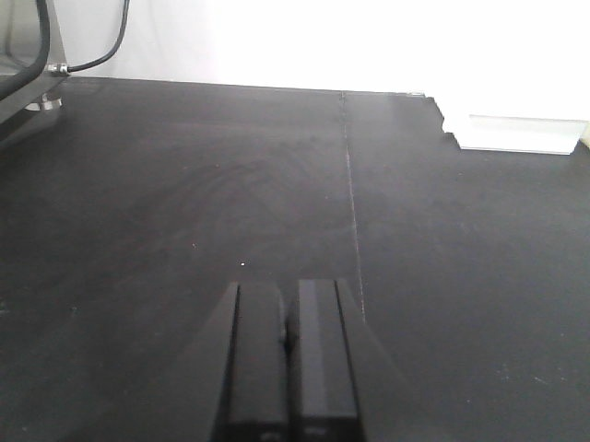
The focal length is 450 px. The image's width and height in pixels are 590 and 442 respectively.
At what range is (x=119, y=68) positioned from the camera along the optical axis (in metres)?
0.761

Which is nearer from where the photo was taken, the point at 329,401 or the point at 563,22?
the point at 329,401

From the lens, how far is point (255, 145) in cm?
56.0

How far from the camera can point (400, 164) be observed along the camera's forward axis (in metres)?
0.527

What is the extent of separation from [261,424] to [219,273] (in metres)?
0.293

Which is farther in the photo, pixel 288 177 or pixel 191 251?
pixel 288 177

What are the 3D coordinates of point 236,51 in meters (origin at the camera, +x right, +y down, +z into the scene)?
(-0.078, -0.240, 0.733)

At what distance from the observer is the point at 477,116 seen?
0.522 metres

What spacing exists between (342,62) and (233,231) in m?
0.430

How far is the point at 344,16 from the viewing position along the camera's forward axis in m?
0.692

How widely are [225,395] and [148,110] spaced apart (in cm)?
61.3

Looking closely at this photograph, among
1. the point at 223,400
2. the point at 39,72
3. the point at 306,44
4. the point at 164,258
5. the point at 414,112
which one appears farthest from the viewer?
the point at 306,44

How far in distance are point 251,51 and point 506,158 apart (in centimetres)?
41.4

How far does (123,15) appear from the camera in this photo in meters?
0.705

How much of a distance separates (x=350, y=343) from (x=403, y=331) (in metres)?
0.247

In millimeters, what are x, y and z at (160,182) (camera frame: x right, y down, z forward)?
(-129, -19, 474)

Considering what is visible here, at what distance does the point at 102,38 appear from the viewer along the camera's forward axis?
0.730 meters

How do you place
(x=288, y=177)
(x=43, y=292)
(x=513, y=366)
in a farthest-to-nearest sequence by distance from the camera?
(x=288, y=177) → (x=43, y=292) → (x=513, y=366)

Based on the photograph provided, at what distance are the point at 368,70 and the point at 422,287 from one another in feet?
1.543

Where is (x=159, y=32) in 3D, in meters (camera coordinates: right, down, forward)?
(-0.198, -0.267, 0.728)

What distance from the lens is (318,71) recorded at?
0.740 m

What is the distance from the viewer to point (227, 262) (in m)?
0.369
